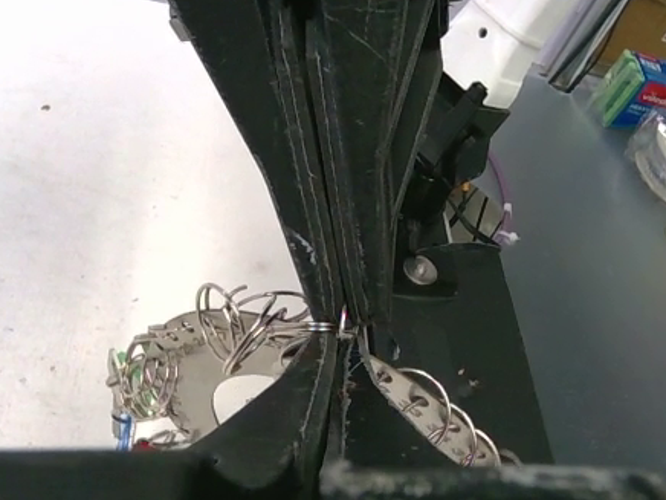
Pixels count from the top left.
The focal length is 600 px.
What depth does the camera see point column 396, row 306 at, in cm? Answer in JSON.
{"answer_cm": 48.7}
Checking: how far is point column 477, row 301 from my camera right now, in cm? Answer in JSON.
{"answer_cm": 51.0}
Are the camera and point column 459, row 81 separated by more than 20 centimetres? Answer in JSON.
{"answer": true}
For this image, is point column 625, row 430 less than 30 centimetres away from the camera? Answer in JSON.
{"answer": false}
